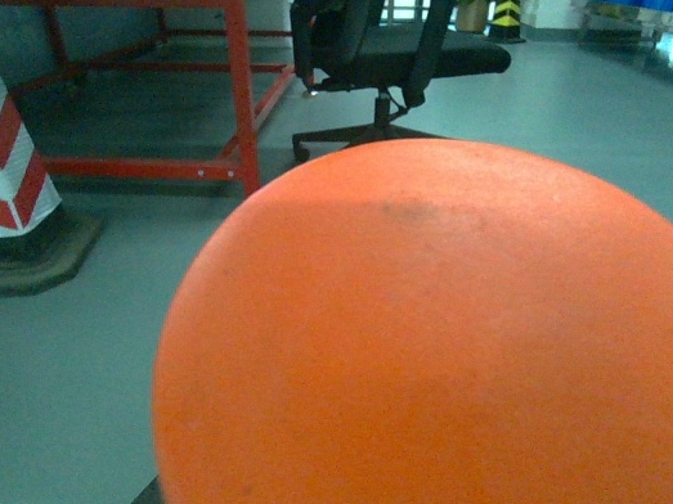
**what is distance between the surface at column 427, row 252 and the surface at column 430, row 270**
3 millimetres

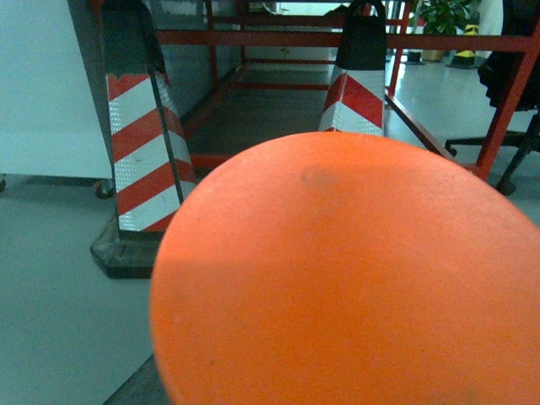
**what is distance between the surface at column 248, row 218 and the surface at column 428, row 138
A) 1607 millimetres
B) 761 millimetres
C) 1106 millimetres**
A

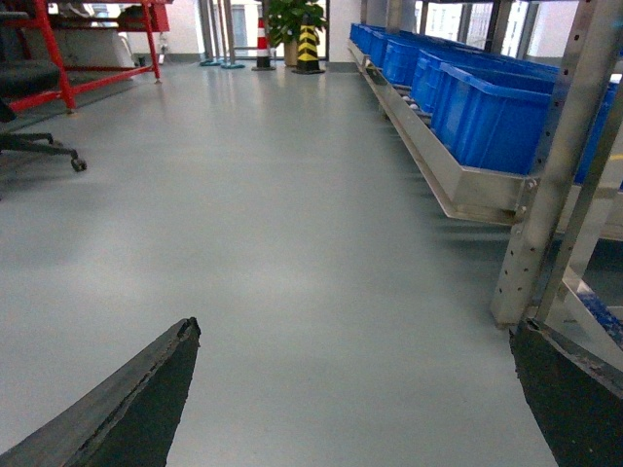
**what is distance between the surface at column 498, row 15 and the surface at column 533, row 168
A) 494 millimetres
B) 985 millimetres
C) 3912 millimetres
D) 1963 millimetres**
D

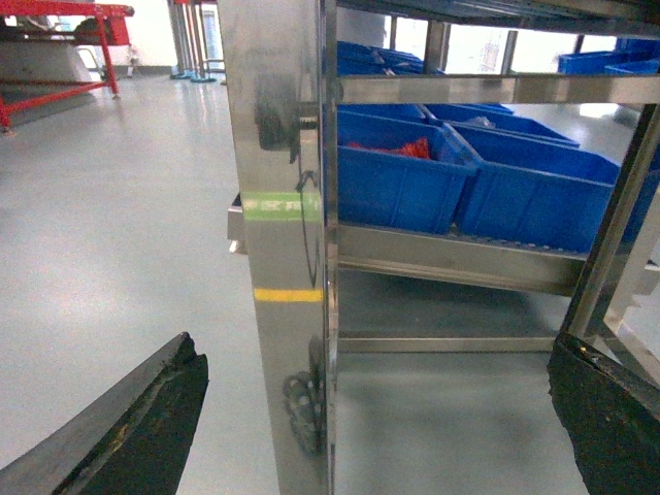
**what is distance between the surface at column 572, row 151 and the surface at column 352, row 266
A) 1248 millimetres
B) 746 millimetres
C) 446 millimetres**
B

